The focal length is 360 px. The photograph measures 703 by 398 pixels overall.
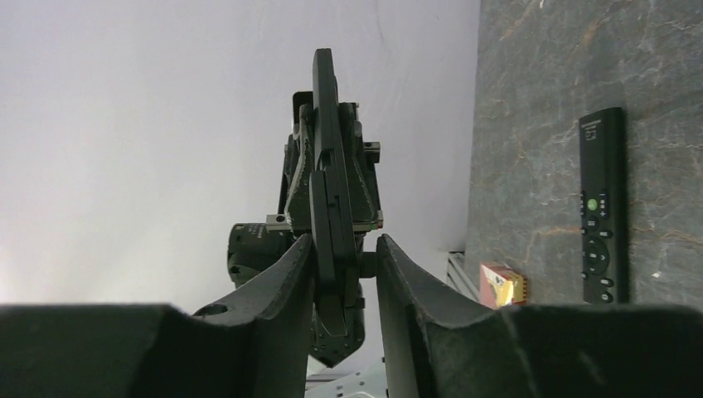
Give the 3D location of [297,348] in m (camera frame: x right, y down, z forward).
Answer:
(-0.013, 0.037, 0.090)

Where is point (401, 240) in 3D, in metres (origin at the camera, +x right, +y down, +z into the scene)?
(0.102, 0.080, 0.706)

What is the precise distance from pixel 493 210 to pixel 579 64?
0.231m

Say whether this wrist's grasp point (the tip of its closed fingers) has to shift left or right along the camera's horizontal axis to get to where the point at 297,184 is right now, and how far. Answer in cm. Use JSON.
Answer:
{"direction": "left", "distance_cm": 3.0}

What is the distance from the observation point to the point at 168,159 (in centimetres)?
66.1

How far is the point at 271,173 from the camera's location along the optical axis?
67.1cm

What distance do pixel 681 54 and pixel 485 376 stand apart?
28.4 centimetres

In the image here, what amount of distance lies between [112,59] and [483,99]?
62.7cm

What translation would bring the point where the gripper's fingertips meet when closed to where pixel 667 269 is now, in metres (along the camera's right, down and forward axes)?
(0.207, 0.028, 0.080)

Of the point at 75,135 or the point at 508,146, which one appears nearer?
the point at 508,146

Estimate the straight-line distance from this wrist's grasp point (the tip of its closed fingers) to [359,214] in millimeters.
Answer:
82

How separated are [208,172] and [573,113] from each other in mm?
581

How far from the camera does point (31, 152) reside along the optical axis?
0.653 metres

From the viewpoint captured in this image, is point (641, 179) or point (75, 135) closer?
point (641, 179)

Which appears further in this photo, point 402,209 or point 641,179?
point 402,209

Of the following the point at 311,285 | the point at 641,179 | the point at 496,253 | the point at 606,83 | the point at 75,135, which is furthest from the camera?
the point at 75,135

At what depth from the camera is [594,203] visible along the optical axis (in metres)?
0.275

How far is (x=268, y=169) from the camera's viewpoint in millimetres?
669

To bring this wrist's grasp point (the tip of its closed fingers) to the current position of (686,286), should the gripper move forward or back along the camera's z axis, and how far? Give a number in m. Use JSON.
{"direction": "forward", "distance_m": 0.067}

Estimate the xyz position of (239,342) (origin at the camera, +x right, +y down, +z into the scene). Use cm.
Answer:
(-1.5, 1.9, 4.8)

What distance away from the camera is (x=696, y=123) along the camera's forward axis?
0.688 ft

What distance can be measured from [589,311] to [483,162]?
53.8cm

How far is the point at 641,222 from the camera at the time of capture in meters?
0.249

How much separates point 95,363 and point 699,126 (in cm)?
29.3

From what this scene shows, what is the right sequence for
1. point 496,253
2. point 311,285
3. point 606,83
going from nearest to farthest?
point 311,285, point 606,83, point 496,253

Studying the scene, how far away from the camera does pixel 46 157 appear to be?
655mm

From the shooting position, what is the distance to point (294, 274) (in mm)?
98
